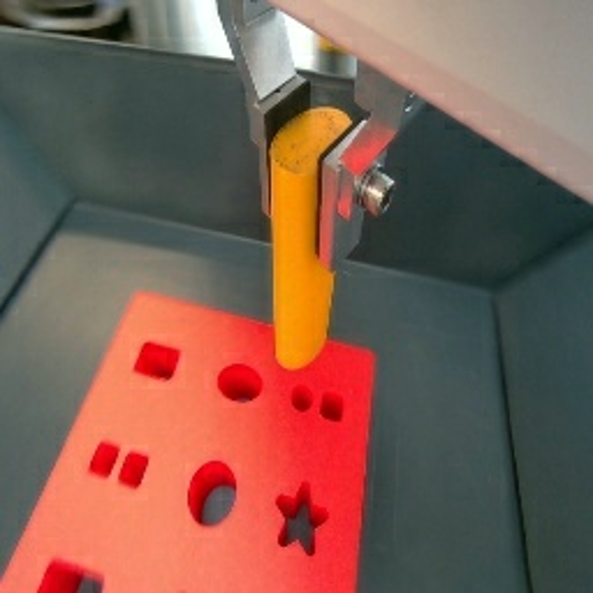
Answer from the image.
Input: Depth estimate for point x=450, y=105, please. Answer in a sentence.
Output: The depth of point x=450, y=105 is 0.068 m.
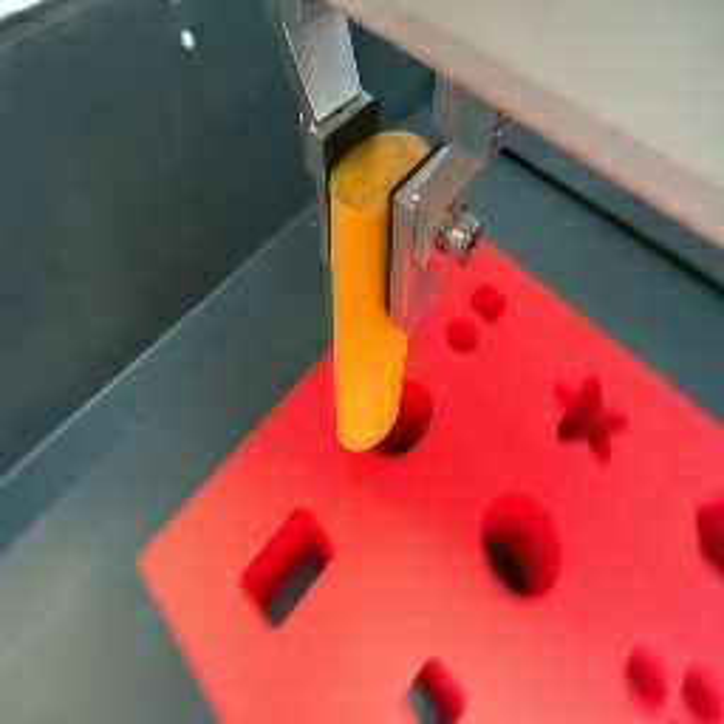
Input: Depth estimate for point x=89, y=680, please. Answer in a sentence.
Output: The depth of point x=89, y=680 is 0.210 m.
